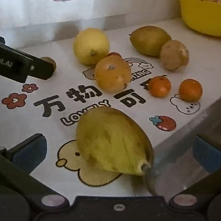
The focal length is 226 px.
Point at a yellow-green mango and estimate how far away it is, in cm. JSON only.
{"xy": [114, 140], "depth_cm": 16.4}
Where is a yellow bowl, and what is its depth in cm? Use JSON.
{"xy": [210, 18], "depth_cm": 47.5}
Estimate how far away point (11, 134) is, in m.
0.212
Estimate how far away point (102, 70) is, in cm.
28.2
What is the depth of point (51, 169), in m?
0.187
